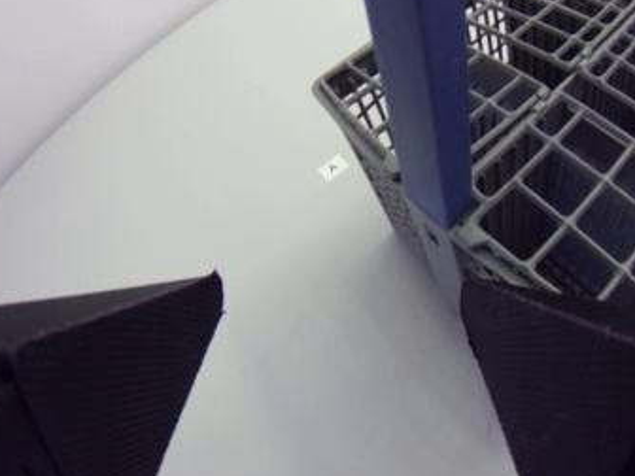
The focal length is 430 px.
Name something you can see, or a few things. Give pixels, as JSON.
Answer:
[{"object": "basket", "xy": [613, 112]}]

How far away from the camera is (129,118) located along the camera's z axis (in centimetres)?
43.2

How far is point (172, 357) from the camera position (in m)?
0.083

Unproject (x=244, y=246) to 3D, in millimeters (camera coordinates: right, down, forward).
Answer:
(-49, 6, 288)

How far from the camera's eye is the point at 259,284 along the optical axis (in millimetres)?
271

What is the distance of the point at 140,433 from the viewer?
71 millimetres

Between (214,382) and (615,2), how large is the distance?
28.9 centimetres

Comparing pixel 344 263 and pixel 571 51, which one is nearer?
pixel 571 51

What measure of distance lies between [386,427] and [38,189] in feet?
1.554

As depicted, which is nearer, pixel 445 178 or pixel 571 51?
pixel 445 178

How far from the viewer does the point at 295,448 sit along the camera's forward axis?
8.40 inches

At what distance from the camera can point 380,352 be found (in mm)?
222

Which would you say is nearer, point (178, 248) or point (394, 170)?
point (394, 170)

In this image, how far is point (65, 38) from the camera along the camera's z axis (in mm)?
441

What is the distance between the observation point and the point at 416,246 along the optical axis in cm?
23.4

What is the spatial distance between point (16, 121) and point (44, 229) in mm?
203

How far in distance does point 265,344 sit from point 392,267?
0.087 metres

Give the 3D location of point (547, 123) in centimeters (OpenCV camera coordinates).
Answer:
(7.6, -3.6, 12.3)
